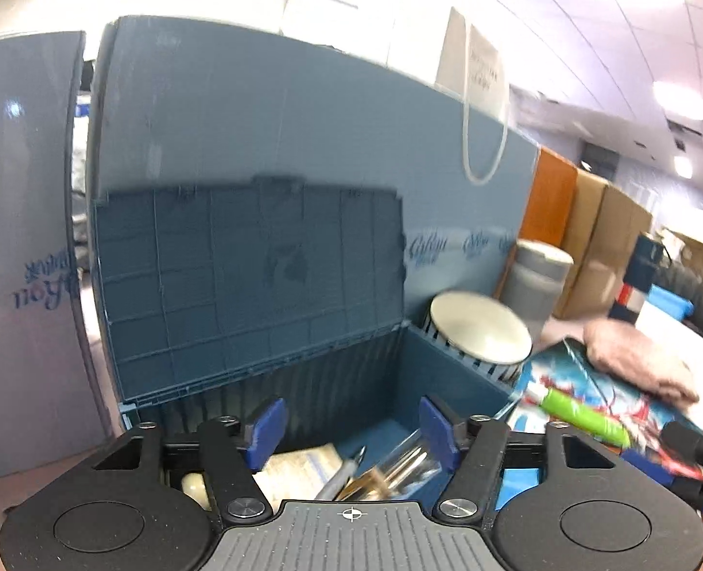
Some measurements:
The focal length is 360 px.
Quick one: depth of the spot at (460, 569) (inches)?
~1.6 inches.
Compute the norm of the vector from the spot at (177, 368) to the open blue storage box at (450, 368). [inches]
~7.1 inches.
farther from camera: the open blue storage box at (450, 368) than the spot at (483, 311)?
No.
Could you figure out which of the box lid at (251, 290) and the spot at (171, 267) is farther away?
The box lid at (251, 290).
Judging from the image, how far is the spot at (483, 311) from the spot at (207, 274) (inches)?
~10.8 inches.
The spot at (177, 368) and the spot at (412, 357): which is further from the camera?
The spot at (412, 357).
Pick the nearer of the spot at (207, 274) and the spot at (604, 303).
The spot at (207, 274).
